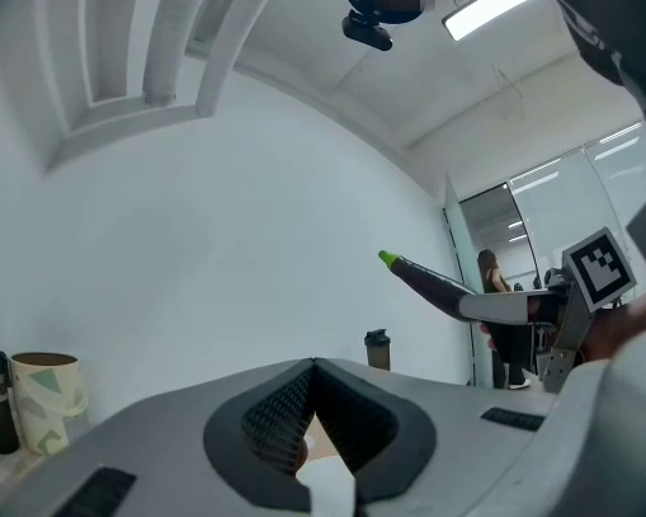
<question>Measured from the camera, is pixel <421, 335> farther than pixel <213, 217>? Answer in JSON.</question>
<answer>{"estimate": true}</answer>
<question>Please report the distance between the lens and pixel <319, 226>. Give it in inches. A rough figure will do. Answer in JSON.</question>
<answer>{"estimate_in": 37}</answer>
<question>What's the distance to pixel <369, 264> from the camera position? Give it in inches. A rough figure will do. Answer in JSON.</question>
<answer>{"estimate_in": 43}</answer>
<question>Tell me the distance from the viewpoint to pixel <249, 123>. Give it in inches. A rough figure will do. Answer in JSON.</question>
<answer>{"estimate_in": 34}</answer>
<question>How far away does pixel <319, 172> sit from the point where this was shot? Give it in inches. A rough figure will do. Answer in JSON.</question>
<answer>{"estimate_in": 42}</answer>
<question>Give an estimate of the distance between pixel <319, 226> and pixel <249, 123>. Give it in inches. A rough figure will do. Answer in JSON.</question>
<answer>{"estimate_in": 27}</answer>
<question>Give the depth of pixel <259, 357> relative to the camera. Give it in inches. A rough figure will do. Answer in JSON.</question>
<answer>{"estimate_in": 24}</answer>
